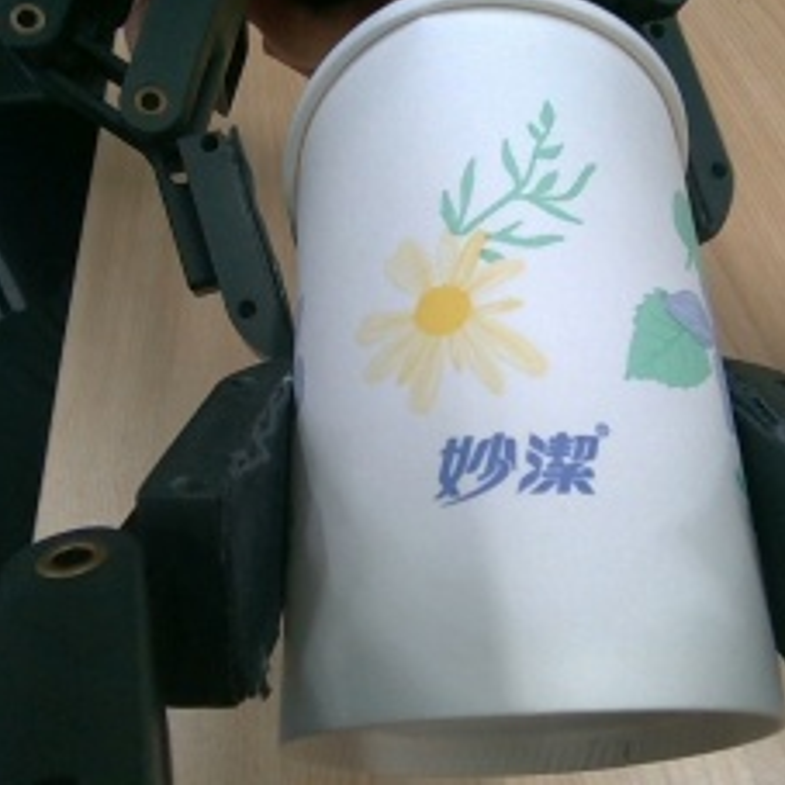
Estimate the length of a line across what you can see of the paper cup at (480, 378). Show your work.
Actual size ~ 4.6 cm
Endpoints: (299, 378), (721, 378)
Size in pixels = 721 - 299 = 422 px
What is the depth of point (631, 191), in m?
0.08
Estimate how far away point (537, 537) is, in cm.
6.6
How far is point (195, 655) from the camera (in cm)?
6.8
